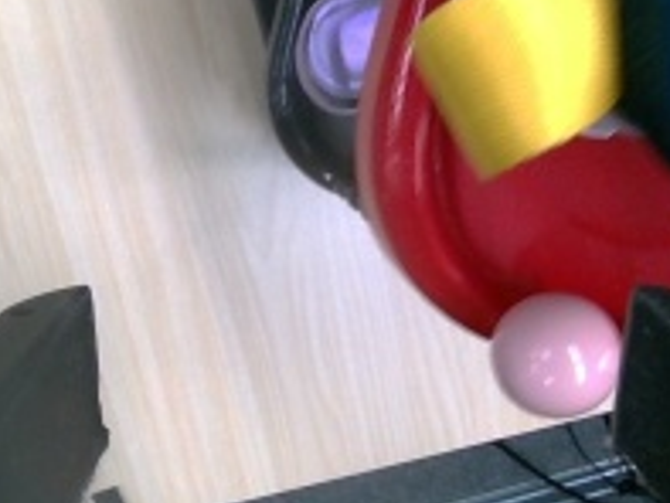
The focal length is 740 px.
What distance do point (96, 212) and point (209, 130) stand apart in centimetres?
9.3

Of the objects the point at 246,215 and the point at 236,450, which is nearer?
the point at 246,215

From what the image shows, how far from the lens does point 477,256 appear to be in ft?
0.665

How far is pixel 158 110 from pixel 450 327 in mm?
263

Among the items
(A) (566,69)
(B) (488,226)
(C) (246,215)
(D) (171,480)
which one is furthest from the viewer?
(D) (171,480)

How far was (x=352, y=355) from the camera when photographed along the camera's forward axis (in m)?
0.550

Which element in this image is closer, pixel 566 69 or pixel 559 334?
pixel 566 69

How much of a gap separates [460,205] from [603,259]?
0.138 feet

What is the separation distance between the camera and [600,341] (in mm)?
180

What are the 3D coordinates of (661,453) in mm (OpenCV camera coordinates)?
(39, 24, 90)

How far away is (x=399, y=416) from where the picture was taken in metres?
0.571

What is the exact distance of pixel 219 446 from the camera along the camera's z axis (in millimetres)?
551

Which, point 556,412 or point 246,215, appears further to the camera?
point 246,215

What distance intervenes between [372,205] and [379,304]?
34.6cm

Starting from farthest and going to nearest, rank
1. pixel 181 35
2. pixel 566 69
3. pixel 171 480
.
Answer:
pixel 171 480 > pixel 181 35 > pixel 566 69

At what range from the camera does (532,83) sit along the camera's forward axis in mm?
88

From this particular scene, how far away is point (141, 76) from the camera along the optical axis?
1.538 ft

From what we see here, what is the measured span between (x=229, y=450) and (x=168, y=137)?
239mm

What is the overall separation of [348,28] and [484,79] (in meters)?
0.291

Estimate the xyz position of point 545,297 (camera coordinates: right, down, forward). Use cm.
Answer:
(5.3, 1.2, 18.8)

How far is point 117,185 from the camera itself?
0.485 m

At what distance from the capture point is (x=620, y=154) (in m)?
0.192

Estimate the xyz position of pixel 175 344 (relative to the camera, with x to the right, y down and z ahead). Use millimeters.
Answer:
(-115, 67, 522)
